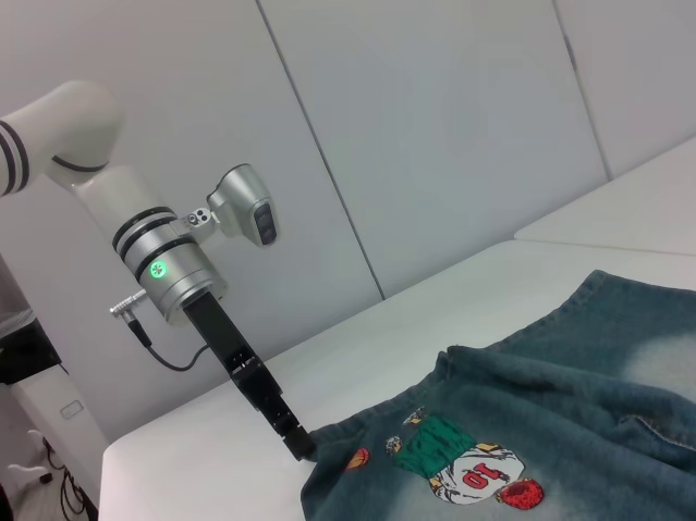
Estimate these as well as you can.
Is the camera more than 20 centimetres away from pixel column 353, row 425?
Yes
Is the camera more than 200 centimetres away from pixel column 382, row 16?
No
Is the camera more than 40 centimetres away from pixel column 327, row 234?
Yes
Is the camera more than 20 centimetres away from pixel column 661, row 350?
Yes
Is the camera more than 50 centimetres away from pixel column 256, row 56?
Yes
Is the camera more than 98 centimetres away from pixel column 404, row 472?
No
